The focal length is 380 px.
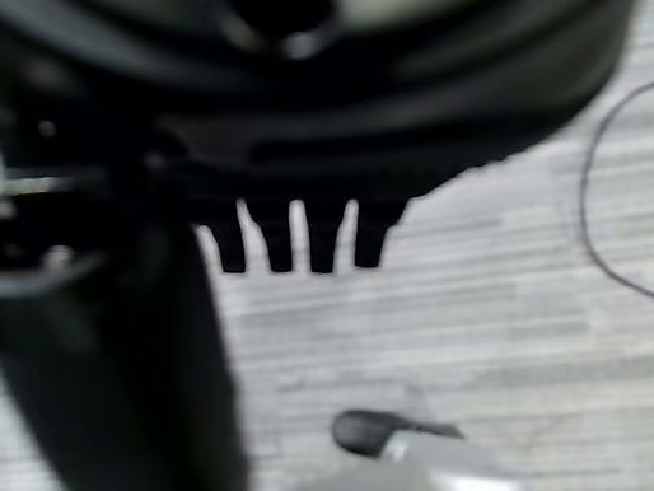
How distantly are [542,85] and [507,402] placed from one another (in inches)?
25.17

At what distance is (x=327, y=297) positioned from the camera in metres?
0.643

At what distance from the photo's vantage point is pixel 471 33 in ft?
0.151

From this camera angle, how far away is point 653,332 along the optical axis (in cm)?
57.9

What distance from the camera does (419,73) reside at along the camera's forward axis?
0.048 metres

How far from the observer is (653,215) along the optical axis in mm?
628

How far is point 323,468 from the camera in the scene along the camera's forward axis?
565 mm

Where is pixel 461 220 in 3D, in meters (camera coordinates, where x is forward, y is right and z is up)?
(0.670, 0.230, 0.041)

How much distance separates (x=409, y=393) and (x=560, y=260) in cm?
32.6

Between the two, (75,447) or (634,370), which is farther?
(634,370)

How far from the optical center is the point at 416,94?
50 millimetres

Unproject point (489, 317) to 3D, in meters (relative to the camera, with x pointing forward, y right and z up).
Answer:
(0.618, 0.262, -0.117)

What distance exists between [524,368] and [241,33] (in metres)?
0.667

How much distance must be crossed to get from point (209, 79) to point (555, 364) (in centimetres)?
68.3

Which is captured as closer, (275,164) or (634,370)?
(275,164)

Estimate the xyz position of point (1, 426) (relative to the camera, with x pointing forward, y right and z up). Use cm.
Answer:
(72.4, -64.6, -36.0)

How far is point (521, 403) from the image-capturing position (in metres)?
0.577

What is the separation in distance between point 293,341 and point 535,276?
1.340 feet

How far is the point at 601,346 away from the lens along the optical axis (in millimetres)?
583

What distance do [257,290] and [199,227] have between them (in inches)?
24.20

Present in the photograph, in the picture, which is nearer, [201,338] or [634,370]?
[201,338]
